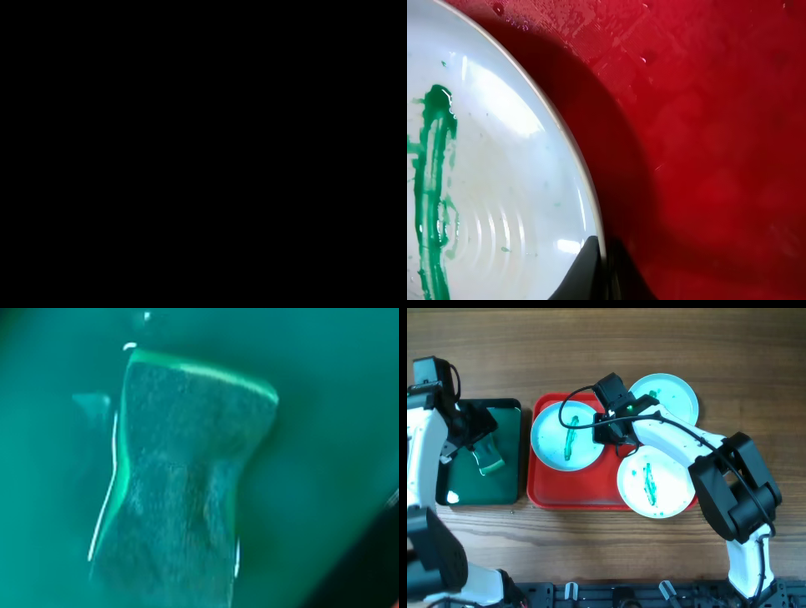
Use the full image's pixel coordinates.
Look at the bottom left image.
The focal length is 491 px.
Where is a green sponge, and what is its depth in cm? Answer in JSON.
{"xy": [181, 480], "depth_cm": 17.6}
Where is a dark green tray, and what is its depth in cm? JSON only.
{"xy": [13, 393], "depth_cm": 18.7}
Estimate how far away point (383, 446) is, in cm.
20.1
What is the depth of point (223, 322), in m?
0.19
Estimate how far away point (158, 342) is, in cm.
18.6
